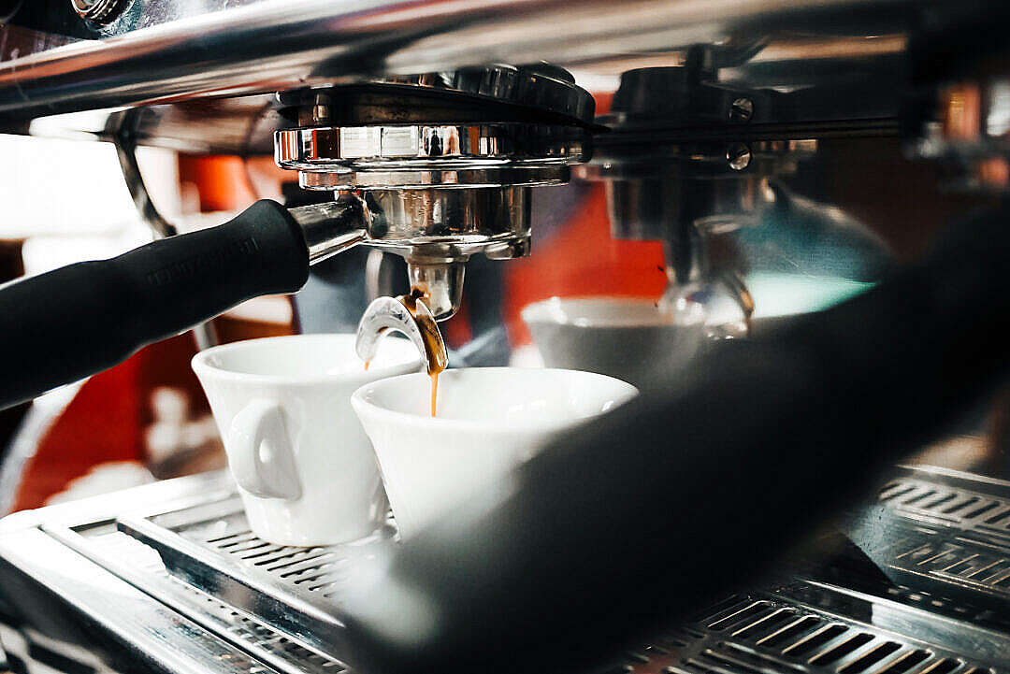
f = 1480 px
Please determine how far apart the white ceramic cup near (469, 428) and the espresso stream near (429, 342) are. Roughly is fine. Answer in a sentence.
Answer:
The white ceramic cup near (469, 428) and the espresso stream near (429, 342) are 51 millimeters apart.
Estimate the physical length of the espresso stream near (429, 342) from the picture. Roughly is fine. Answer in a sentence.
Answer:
Based on the photo, the length of the espresso stream near (429, 342) is estimated at 35 millimeters.
